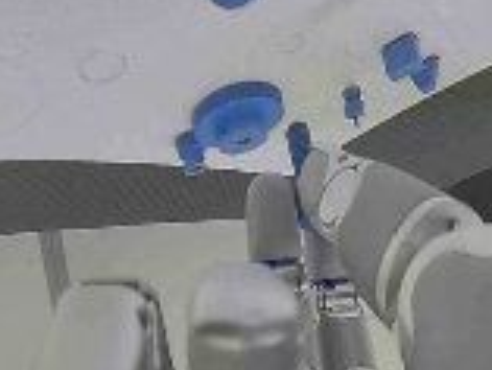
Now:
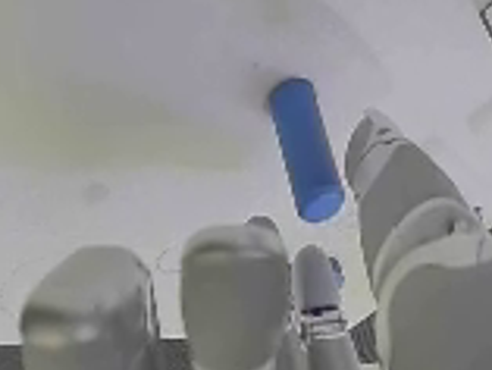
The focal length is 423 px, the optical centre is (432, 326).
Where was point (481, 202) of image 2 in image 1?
[440, 48]
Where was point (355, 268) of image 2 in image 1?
[296, 96]
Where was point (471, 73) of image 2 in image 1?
out of view
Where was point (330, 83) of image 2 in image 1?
out of view
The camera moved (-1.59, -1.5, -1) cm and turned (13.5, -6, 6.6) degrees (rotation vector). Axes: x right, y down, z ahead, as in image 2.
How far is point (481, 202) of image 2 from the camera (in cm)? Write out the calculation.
In image 1: (440, 48)
Lens distortion: too large to triangulate
Depth by eye: about 30.0 cm
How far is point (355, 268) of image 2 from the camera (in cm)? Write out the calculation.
In image 1: (296, 96)
Lens distortion: too large to triangulate
Depth by eye: about 30.8 cm
